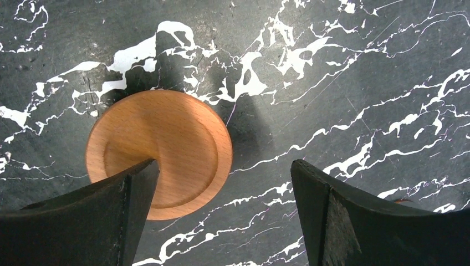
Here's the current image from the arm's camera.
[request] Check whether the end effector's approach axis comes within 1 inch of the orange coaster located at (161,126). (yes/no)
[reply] no
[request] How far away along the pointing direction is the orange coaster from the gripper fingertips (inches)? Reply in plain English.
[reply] The along-axis distance from the fingertips to the orange coaster works out to 0.6 inches.
